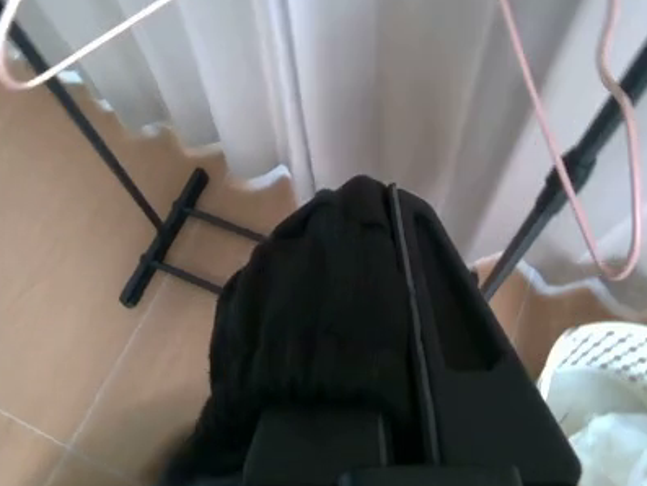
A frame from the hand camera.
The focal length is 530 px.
[request] point 116,92 further from lens than point 576,54
Reply YES or NO.
[reply] YES
[request] point 230,67 further from lens than point 642,35
Reply YES or NO.
[reply] YES
[request] point 369,110 further from lens than point 51,455
Reply YES or NO.
[reply] NO
